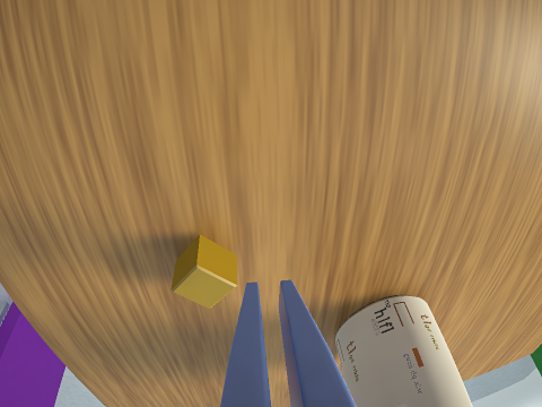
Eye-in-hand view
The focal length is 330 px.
what depth is the can at x=398, y=356 at
In centimeters, please. -> about 16.5 cm
what depth is the cube at x=204, y=273 at
In centimeters, please. -> about 14.2 cm
what depth is the point at x=72, y=280 at
In centimeters, please. -> about 17.0 cm
what depth is the point at x=195, y=406 at
In centimeters, please. -> about 28.8 cm
what depth is the point at x=24, y=86 at
In centimeters, please. -> about 10.5 cm
what depth is the point at x=513, y=53 at
In centimeters, please. -> about 11.8 cm
Let me check the distance from the can at x=398, y=356 to the cube at x=204, y=273. In centimeters, please. -> about 12.1 cm
How far into the scene is the point at x=42, y=118, counting from the camera, in centimeters? -> about 11.4 cm
